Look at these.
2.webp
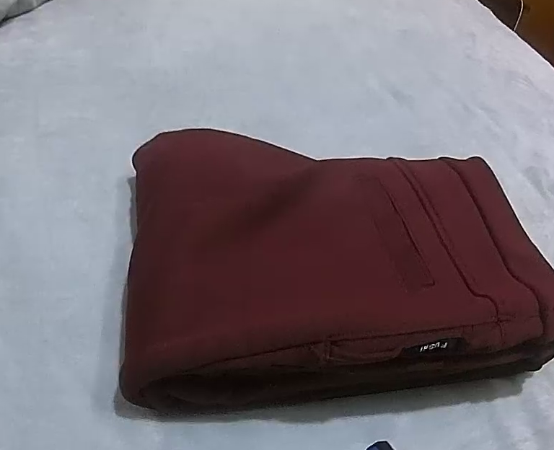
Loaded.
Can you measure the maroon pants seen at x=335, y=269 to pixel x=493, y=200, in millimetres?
163 millimetres
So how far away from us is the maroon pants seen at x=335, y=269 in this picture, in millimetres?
252 millimetres
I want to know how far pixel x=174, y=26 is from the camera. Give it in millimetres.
612 millimetres
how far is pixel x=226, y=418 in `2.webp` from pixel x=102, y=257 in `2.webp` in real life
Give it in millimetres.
143 millimetres
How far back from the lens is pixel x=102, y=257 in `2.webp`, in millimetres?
295 millimetres
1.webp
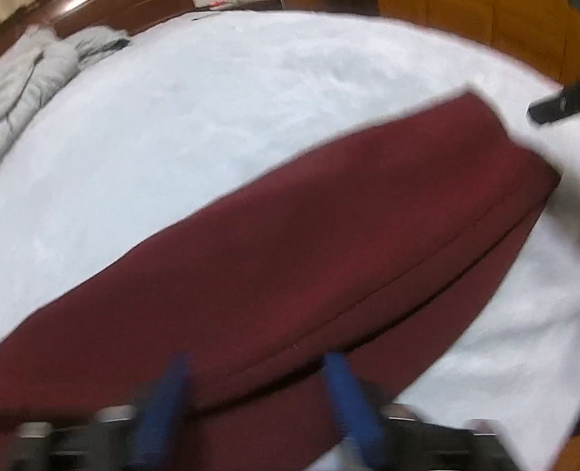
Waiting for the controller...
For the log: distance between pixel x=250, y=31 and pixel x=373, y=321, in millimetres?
742 millimetres
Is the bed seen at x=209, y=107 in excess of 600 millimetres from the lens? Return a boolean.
False
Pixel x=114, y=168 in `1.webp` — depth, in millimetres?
339 millimetres
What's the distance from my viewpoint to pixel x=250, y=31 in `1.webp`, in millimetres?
620 millimetres
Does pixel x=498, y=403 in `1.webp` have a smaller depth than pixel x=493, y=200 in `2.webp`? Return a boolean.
True
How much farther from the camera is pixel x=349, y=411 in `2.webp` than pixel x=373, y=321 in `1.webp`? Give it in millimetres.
112 millimetres
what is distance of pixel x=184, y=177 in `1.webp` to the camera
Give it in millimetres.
293 millimetres
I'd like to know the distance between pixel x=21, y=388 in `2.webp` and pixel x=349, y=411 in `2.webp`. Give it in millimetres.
196 millimetres
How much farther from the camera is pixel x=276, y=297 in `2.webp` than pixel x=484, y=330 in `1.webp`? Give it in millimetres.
70 millimetres
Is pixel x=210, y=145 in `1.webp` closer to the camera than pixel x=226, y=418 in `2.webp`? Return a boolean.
False
